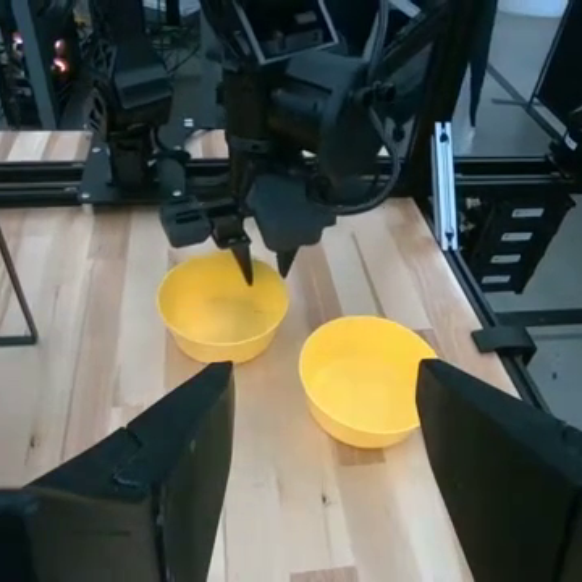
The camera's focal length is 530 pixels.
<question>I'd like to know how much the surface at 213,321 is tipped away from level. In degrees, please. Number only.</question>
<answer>4</answer>
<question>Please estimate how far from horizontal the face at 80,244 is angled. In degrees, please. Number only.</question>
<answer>0</answer>
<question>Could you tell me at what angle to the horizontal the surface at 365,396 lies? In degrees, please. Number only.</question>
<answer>1</answer>
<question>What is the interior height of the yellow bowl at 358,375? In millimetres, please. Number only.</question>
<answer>41</answer>
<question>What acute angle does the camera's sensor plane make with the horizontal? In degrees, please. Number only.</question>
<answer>46</answer>
